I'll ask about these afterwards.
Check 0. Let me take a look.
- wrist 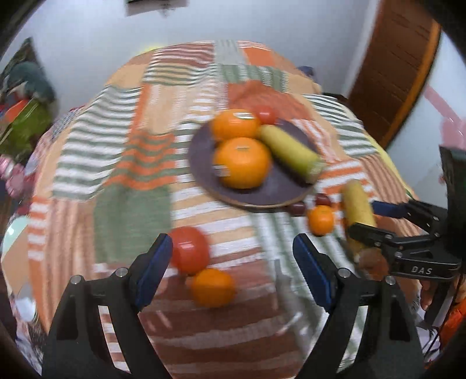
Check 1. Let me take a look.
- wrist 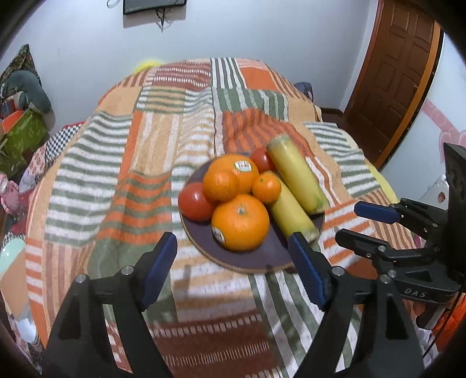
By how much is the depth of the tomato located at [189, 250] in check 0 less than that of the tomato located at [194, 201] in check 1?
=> 0.051 m.
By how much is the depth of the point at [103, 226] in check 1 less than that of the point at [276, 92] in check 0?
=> 0.223 m.
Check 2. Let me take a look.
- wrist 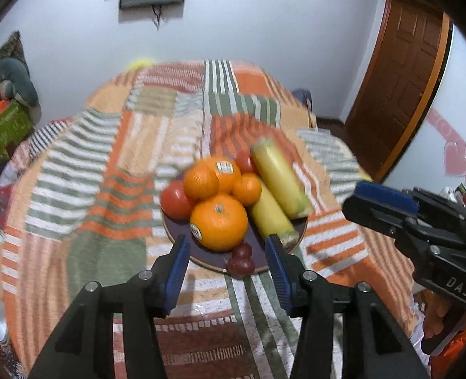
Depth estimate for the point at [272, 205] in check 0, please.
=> 0.186 m.
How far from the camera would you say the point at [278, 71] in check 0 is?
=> 0.440 m.
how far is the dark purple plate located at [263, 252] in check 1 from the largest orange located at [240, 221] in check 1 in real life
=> 0.054 m.
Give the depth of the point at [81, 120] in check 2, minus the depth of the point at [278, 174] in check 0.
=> 0.044 m.
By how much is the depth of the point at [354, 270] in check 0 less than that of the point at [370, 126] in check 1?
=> 1.321 m.
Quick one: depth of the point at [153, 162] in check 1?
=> 0.278 m.
